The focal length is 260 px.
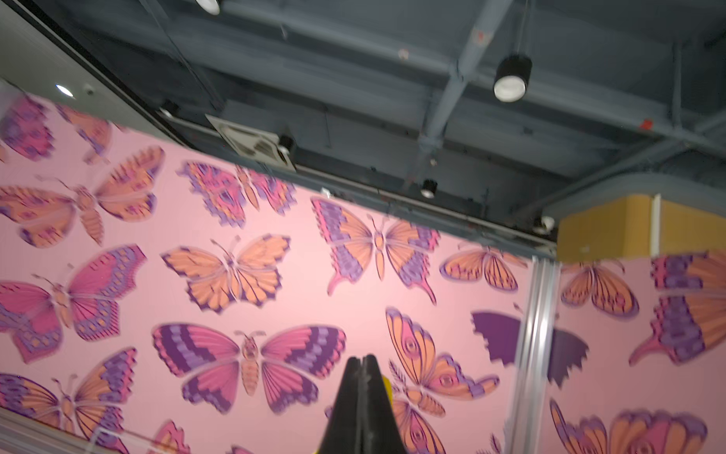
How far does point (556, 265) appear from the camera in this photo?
1.668ft

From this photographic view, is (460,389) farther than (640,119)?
No

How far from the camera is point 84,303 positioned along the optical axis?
0.514 meters

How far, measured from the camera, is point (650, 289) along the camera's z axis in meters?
0.348

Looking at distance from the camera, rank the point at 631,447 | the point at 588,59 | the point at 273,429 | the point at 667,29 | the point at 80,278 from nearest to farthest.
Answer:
the point at 631,447 → the point at 273,429 → the point at 80,278 → the point at 667,29 → the point at 588,59

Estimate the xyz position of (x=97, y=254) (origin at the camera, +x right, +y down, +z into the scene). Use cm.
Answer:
(-54.7, 5.2, 53.4)

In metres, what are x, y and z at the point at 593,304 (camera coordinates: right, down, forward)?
(0.363, 0.113, 0.421)

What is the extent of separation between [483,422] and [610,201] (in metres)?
2.230

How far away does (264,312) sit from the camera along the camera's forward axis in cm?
52.6

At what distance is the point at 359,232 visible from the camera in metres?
0.563

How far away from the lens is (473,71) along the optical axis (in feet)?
4.838

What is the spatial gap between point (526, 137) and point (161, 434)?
2.549 metres

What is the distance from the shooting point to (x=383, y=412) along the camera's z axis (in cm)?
6.9

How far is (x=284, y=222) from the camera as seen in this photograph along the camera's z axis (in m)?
0.566

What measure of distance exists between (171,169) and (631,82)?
289.1 cm

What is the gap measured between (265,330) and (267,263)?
12.1 centimetres

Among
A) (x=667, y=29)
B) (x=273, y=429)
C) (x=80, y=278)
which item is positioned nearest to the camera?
(x=273, y=429)

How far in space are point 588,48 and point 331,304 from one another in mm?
2467

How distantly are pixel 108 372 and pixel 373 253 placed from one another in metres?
0.543

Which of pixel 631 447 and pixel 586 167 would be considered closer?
pixel 631 447

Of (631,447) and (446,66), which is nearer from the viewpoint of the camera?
(631,447)

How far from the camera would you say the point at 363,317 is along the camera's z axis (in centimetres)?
52.5

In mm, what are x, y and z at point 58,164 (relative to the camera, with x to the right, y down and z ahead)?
(-673, -129, 567)
